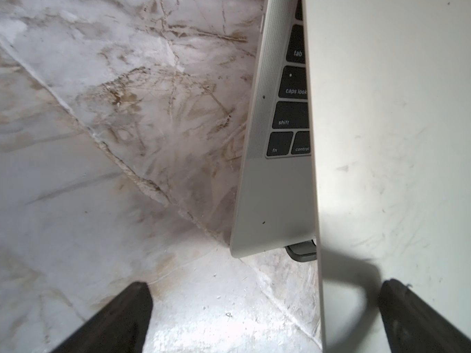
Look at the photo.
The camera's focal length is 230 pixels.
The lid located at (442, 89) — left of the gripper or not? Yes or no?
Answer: no
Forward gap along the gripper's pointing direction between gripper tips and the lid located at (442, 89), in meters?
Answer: 0.056
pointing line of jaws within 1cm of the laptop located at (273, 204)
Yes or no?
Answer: no
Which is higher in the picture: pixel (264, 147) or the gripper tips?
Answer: pixel (264, 147)
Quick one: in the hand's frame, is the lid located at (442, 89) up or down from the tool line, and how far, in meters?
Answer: 0.066 up
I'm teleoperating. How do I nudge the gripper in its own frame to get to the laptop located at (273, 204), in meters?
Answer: 0.005 to the right; 0.022 down; 0.086 forward
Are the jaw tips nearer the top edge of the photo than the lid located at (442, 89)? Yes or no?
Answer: no
